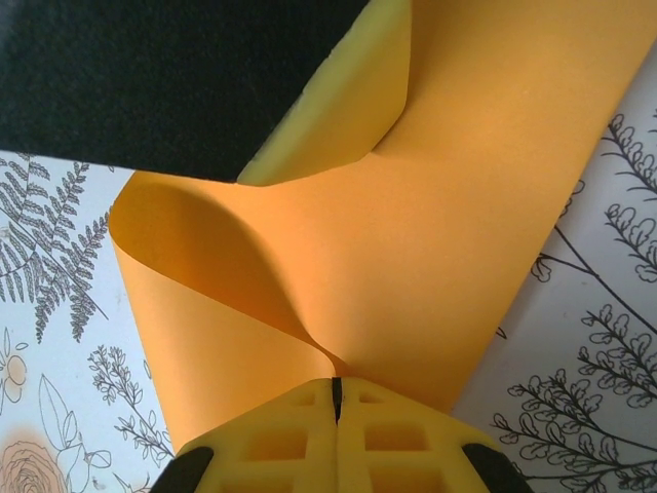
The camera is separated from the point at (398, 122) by 8.7 centimeters.
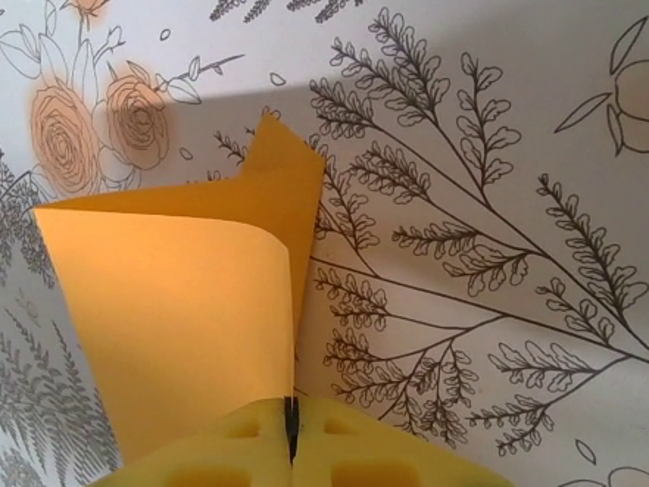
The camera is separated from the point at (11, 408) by 29.3 centimeters.
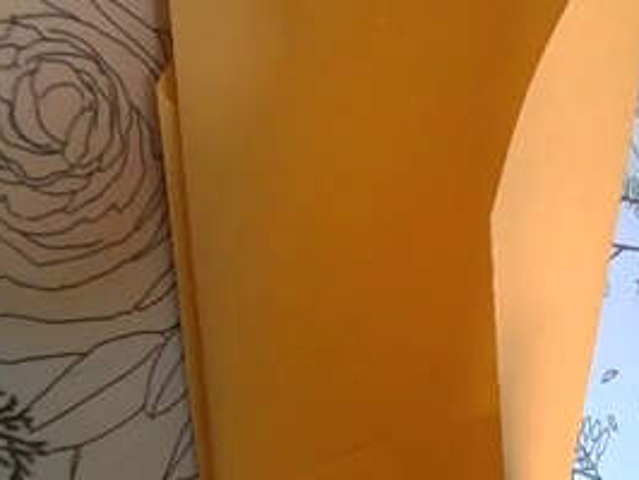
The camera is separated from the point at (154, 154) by 9.2 centimeters.
